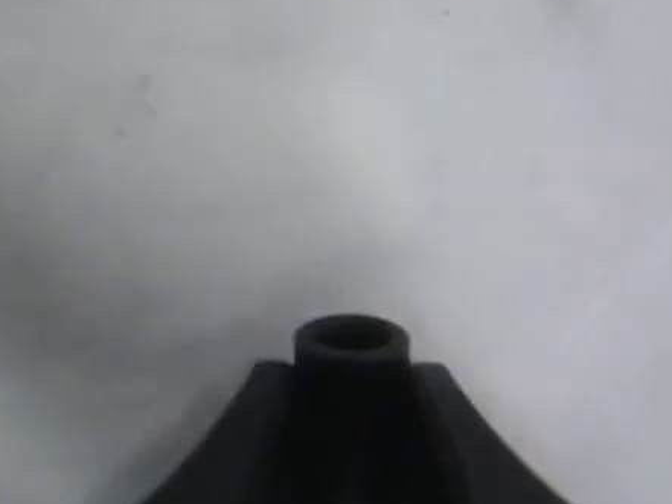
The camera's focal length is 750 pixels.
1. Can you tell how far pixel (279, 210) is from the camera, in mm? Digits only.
138
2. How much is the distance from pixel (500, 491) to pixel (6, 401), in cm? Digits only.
8.1
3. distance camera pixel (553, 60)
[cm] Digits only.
16.0
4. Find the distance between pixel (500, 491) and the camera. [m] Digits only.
0.082
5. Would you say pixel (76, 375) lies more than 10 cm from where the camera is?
Yep.
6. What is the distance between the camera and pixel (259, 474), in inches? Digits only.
3.4
